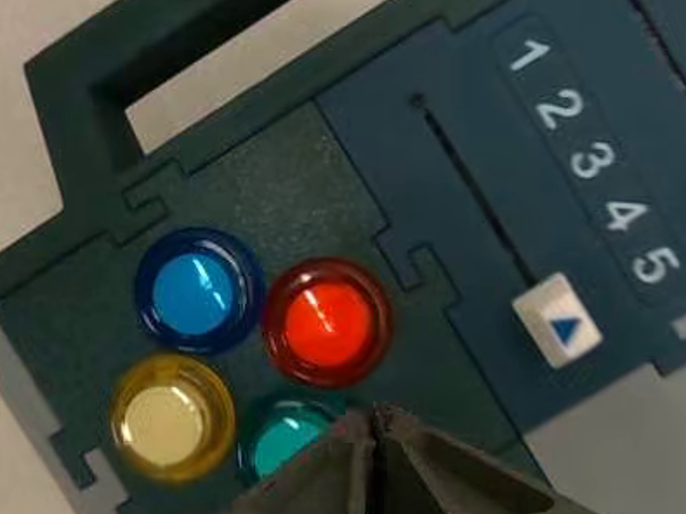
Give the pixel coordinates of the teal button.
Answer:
(287, 440)

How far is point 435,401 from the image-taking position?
0.183 meters

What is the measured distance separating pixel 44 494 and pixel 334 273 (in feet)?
0.564

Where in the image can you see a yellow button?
(174, 417)

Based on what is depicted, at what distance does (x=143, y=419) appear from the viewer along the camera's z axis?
178mm

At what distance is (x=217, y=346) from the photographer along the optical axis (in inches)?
7.19

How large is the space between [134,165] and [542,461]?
0.126 meters

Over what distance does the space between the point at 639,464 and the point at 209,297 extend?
0.114 m

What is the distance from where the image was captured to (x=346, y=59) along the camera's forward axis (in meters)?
0.183

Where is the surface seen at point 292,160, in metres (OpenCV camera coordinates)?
(-0.013, -0.024, 0.184)

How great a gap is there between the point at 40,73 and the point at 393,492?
13.9cm

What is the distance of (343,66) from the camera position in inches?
7.22

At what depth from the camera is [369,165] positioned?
183mm

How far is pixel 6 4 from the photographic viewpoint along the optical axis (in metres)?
0.276

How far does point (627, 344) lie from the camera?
0.181m

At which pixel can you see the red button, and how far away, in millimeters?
(325, 323), 176 millimeters

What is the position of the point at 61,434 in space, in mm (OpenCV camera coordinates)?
(-73, 46, 187)

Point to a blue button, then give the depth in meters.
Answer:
(197, 287), 0.178 meters
